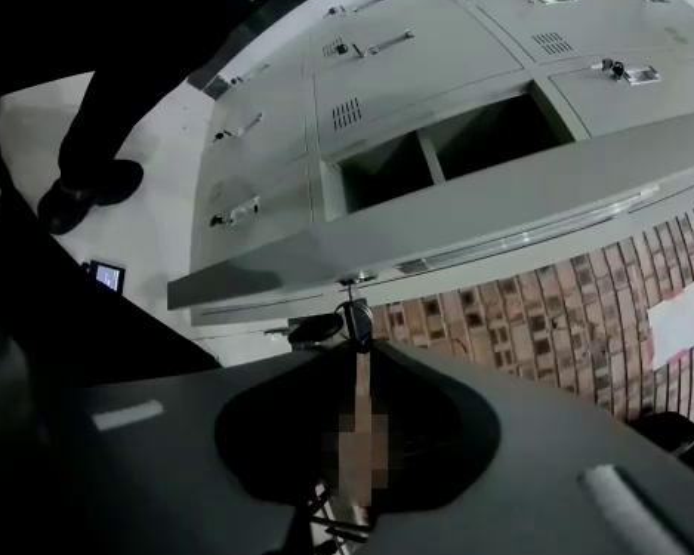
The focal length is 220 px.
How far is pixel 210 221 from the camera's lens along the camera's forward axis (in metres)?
0.531

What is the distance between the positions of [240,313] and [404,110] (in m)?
0.521

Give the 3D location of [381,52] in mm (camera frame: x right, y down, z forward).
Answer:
(65, -496, 344)

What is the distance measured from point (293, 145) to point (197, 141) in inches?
20.50

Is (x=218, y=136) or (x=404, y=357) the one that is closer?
(x=404, y=357)

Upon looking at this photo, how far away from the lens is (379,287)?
331mm

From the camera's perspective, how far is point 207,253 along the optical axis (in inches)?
22.24

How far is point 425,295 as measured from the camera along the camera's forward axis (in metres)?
0.300

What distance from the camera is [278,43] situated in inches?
21.32

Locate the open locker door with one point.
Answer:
[487,236]

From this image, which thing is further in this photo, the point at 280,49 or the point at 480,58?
the point at 280,49

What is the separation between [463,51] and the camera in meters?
0.255

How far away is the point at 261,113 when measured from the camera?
1.710 feet

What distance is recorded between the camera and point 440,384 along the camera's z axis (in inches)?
2.70

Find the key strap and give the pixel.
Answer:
(358, 438)

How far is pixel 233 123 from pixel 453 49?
678 millimetres

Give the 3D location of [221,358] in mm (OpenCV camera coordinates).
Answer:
(-377, 251, 632)

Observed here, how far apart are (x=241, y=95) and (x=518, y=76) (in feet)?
2.752

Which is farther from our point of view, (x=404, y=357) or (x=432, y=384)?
(x=404, y=357)
